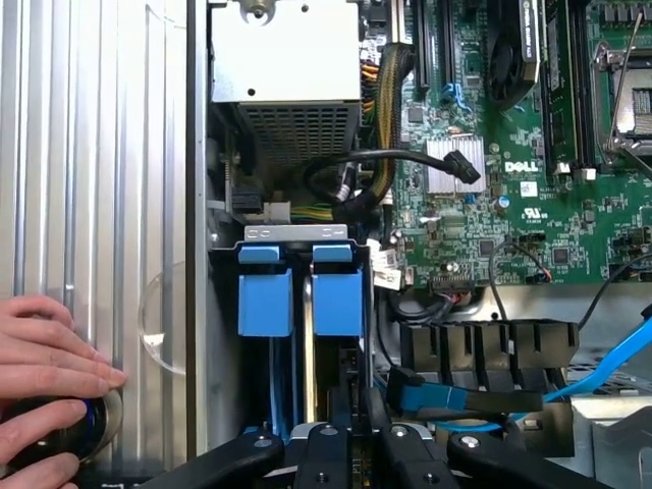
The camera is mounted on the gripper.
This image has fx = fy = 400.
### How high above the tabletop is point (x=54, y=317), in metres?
0.027

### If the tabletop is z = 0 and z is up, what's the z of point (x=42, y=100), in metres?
0.000

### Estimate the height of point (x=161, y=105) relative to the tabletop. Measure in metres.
0.000

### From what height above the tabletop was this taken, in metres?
0.328

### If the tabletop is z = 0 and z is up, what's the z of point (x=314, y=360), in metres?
0.151

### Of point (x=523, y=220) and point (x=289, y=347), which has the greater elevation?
point (x=289, y=347)

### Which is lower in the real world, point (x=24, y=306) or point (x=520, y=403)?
point (x=24, y=306)

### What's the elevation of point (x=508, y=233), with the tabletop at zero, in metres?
0.017

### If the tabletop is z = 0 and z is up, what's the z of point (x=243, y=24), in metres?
0.167

